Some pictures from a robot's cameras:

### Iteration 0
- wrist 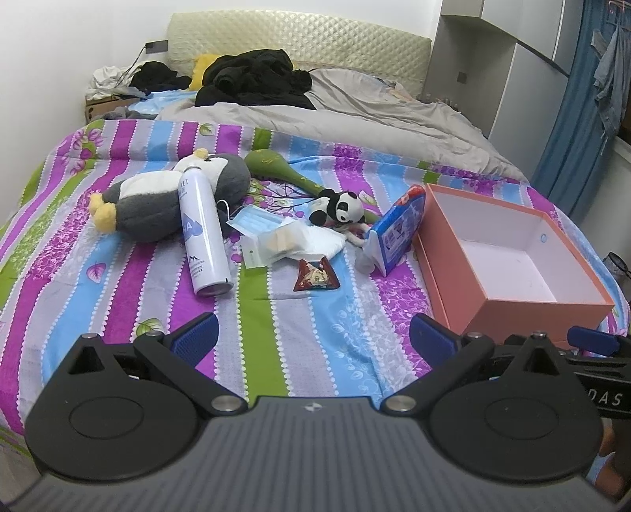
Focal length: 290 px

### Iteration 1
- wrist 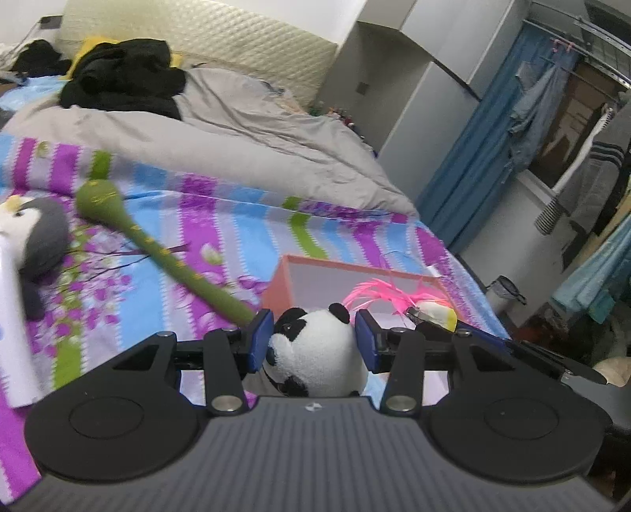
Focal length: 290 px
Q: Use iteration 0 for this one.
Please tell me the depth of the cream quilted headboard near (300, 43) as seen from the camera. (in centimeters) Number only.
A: 159
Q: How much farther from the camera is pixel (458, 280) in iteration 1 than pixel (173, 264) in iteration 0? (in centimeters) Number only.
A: 36
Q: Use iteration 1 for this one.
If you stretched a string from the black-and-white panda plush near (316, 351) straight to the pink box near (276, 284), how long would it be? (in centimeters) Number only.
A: 30
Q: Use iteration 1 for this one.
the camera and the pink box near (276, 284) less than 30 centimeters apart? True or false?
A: False
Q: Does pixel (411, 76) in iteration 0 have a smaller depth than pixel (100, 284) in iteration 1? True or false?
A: False
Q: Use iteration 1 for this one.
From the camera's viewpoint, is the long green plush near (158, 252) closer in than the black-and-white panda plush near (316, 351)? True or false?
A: False
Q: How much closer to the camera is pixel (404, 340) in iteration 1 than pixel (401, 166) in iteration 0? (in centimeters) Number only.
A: 65
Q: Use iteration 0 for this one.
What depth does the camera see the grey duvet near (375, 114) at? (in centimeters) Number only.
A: 105
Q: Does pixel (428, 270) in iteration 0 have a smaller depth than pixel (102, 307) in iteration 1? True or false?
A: False
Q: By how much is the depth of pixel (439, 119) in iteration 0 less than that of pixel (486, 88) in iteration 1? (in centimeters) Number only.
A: 67
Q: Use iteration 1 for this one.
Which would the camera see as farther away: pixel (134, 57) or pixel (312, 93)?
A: pixel (312, 93)
